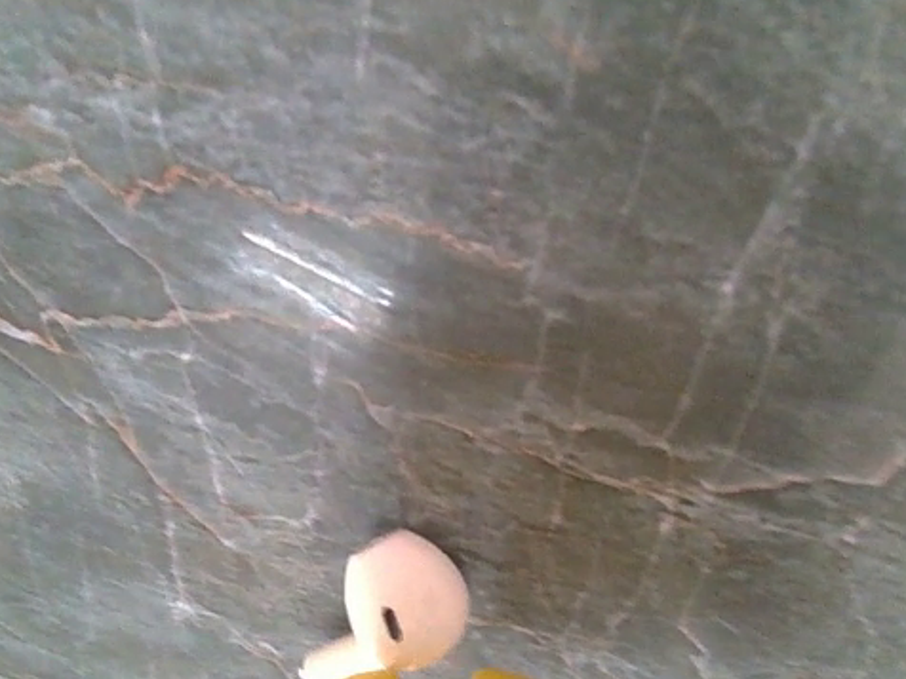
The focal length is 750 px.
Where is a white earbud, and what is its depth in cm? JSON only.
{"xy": [408, 594], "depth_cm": 9.0}
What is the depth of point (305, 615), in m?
0.110
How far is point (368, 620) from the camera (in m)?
0.092
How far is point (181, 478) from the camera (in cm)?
9.9
